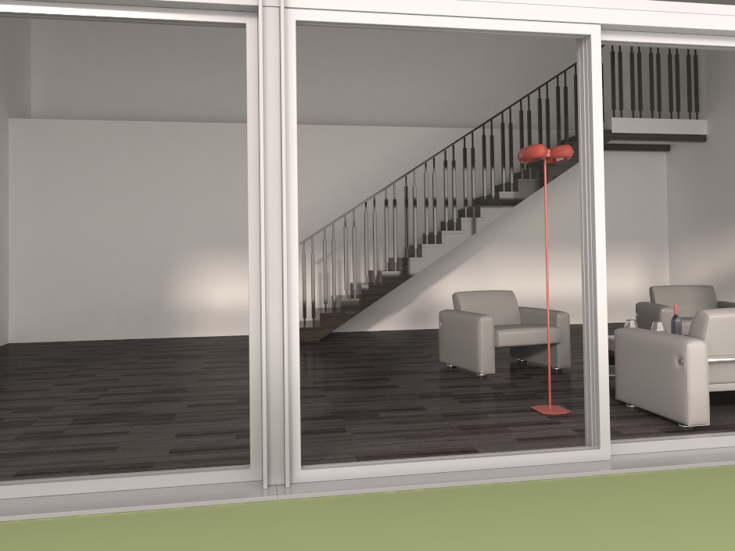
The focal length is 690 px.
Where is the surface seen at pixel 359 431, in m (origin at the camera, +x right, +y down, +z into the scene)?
(-0.05, 0.94, 4.24)

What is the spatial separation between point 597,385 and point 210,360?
189 inches

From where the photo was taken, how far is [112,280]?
9499 millimetres

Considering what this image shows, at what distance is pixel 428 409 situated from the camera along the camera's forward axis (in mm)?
4843

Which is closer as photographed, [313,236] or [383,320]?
[313,236]

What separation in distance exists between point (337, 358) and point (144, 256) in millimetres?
3692

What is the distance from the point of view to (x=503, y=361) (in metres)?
6.98

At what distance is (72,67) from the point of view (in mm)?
10289

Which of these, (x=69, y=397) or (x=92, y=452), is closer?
(x=92, y=452)

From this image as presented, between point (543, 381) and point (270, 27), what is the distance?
3884 mm

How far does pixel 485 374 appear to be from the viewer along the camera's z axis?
6.15 metres

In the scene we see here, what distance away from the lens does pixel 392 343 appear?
28.2 feet

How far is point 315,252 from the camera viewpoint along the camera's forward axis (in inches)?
393

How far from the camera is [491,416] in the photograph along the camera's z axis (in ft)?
15.1

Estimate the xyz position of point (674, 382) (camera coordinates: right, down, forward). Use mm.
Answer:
(1856, 647, 4209)

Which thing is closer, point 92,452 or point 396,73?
point 92,452

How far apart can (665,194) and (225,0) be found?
9.49 metres

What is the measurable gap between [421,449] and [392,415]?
33.5 inches

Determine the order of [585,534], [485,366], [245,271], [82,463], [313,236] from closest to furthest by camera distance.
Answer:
1. [585,534]
2. [82,463]
3. [485,366]
4. [313,236]
5. [245,271]

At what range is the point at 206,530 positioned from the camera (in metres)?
2.75

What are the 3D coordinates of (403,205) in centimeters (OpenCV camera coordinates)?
(54, -104, 1018)

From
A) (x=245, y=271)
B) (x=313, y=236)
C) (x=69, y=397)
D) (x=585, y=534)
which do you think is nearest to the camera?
(x=585, y=534)

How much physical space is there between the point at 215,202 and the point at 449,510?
7.51 m
